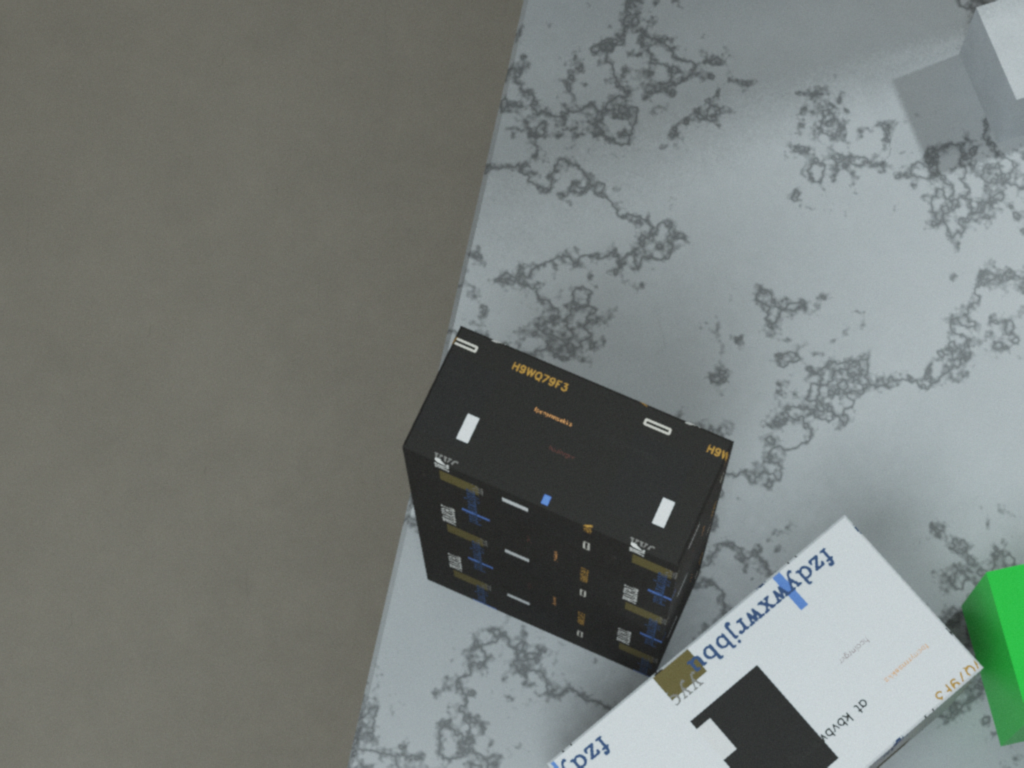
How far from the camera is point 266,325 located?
1.61 m

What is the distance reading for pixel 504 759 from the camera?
832mm

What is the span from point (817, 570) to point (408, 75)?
0.95 metres

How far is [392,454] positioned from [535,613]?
2.518 ft

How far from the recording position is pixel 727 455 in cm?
69.3

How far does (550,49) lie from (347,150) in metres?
0.75

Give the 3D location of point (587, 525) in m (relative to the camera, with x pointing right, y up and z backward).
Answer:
(0.021, -0.040, -0.687)

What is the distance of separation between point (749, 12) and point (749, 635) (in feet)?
0.87

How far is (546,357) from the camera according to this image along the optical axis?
87.7cm

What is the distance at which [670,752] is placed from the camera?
761 millimetres

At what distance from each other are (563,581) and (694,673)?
51 millimetres

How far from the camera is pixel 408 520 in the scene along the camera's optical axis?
0.86m

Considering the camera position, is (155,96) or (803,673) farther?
(155,96)

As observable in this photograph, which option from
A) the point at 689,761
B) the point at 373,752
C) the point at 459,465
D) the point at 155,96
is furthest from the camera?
the point at 155,96

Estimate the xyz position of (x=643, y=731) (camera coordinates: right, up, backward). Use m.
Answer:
(0.041, -0.109, -0.763)

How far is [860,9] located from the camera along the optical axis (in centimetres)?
91.8

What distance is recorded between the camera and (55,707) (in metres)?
1.54

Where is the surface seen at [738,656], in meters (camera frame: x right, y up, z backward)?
(0.072, -0.086, -0.770)

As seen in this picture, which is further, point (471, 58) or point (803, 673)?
point (471, 58)

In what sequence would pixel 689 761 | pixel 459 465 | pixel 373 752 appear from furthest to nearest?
pixel 373 752, pixel 689 761, pixel 459 465

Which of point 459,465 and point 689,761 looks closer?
point 459,465

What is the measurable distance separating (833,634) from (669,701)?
0.186 ft

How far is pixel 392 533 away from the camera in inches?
61.82
